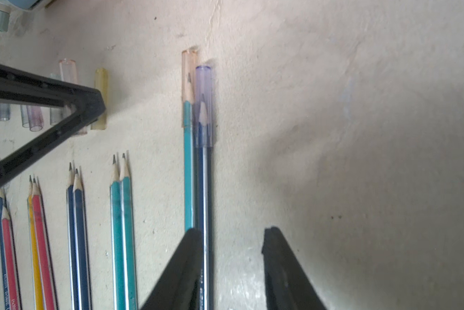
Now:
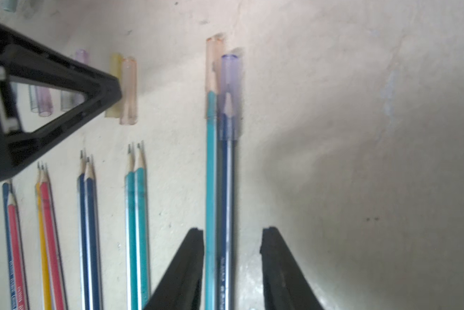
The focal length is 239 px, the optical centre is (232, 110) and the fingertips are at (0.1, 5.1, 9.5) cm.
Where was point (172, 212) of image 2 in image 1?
[155, 219]
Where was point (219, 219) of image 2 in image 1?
[198, 224]
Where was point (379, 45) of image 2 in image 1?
[337, 52]
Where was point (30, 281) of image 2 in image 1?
[24, 293]
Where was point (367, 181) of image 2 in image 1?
[330, 181]
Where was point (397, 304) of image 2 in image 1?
[361, 297]
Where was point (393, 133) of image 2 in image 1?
[352, 134]
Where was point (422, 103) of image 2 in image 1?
[377, 105]
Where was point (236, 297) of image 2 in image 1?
[215, 299]
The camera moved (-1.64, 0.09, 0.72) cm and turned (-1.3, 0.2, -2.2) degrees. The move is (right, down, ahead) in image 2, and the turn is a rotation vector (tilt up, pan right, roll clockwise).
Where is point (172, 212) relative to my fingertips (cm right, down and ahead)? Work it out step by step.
Match in image 1: (155, 219)
Lens distortion: small
With the camera's turn undone = (155, 219) rotated by (1.3, -0.2, 2.2) degrees = (151, 210)
Parallax in x = 151 - 172 = -21 px
Pixels from centre = 151 - 232 = -81 px
Depth = (focal length * move right - pixels from centre * move ahead) / parallax = (239 * (-1.64) - (-81) * 0.72) / (-21) = (-391.96 - (-58.32)) / (-21) = -333.64 / (-21) = 15.9 cm
Right of the camera ≈ -4.0 cm
Down from the camera ≈ 6.4 cm
Offset = (right, down, depth) - fingertips = (-4.0, 6.4, 15.9) - (0.1, 5.1, 9.5) = (-4.1, 1.3, 6.4) cm
Would closing now pinch that exact spot? no
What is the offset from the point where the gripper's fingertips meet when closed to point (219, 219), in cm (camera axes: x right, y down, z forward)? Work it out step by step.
Match in image 1: (198, 224)
Lens distortion: small
With the camera's turn undone = (198, 224) rotated by (1.3, -0.2, 2.2) degrees = (193, 216)
Parallax in x = 193 - 219 = -26 px
Pixels from centre = 193 - 232 = -39 px
Depth = (focal length * move right - pixels from centre * move ahead) / parallax = (239 * (-1.64) - (-39) * 0.72) / (-26) = (-391.96 - (-28.08)) / (-26) = -363.88 / (-26) = 14.0 cm
Right of the camera ≈ -0.7 cm
Down from the camera ≈ 6.0 cm
Offset = (right, down, depth) - fingertips = (-0.7, 6.0, 14.0) - (0.1, 5.1, 9.5) = (-0.8, 0.9, 4.5) cm
Would closing now pinch that exact spot? no
